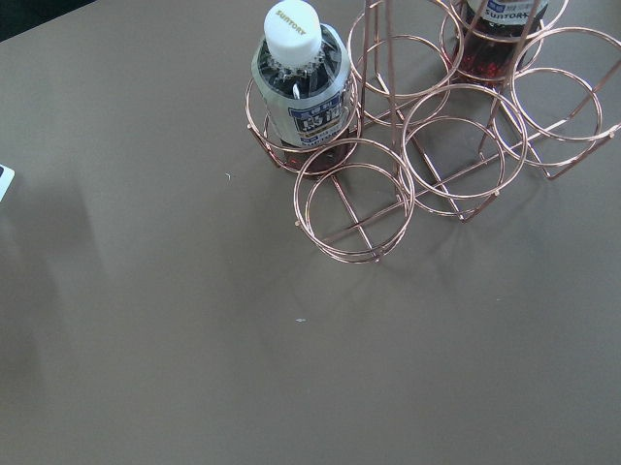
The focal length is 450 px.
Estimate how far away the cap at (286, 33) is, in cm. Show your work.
Physical size ≈ 2.9 cm
Endpoints: (265, 33), (320, 33)
Size in the image = 320 - 265 = 55 px
Distance = focal length × physical size / size in the image = 450 × 2.9 / 55 = 23.7 cm
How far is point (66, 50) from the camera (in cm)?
51.2
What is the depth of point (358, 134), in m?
0.39
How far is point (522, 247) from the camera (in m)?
0.41
